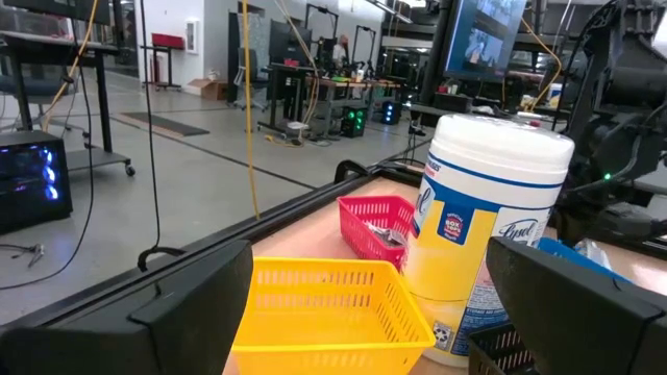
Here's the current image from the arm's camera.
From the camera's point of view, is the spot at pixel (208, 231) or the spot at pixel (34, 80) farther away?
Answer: The spot at pixel (34, 80)
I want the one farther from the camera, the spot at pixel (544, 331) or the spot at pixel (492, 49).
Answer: The spot at pixel (492, 49)
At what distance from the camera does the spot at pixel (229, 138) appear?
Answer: 335 centimeters
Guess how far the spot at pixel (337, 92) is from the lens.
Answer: 404 centimeters
